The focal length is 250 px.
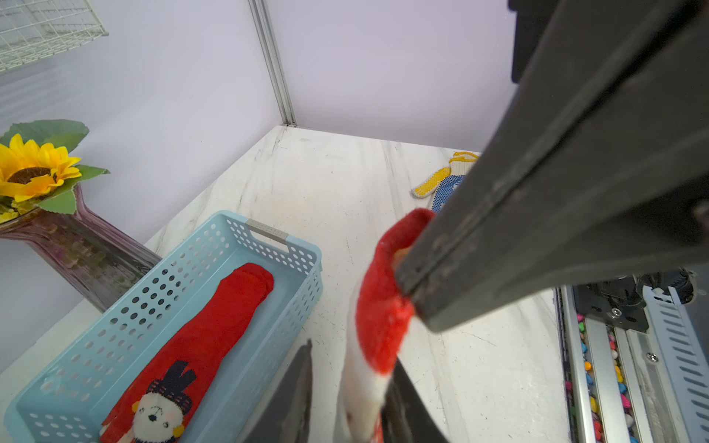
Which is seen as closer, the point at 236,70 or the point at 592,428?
the point at 592,428

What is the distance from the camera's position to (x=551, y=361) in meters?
0.30

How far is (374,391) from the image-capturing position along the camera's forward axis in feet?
0.22

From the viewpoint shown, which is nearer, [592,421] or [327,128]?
[592,421]

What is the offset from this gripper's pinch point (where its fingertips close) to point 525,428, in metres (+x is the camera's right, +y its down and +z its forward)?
(0.187, 0.158, 0.167)

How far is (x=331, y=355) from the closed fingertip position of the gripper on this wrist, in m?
0.26

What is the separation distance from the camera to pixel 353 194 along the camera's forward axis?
54.0 cm

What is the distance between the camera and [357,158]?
0.63 metres

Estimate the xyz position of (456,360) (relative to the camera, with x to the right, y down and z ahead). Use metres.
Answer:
(0.134, 0.167, 0.310)

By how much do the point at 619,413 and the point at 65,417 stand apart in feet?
1.99

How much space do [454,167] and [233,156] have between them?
564 mm

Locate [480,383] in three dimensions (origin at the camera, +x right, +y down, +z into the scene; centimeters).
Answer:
(15.4, 18.3, 29.3)

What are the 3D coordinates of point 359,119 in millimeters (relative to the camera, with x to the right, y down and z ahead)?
(29, -272, 731)

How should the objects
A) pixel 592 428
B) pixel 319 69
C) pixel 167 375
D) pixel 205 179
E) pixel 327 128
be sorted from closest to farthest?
pixel 592 428
pixel 167 375
pixel 205 179
pixel 319 69
pixel 327 128

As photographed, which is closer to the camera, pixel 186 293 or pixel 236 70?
pixel 186 293

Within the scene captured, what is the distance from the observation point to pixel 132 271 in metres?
0.34

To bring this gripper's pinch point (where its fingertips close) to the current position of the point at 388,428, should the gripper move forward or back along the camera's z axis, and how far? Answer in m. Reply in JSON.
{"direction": "back", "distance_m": 0.023}

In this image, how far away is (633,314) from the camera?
0.32m

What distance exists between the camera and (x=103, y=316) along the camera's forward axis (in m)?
0.30

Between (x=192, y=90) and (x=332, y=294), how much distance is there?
52.0 centimetres

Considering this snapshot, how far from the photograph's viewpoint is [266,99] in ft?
2.45

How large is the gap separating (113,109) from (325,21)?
0.48m

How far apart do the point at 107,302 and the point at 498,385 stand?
1.736ft

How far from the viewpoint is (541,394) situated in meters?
0.28

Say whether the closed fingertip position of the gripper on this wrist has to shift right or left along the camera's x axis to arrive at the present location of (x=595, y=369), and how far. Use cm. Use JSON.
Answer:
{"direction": "right", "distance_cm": 28.9}

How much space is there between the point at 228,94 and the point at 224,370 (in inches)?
23.11

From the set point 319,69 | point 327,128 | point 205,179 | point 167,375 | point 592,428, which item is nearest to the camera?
point 592,428
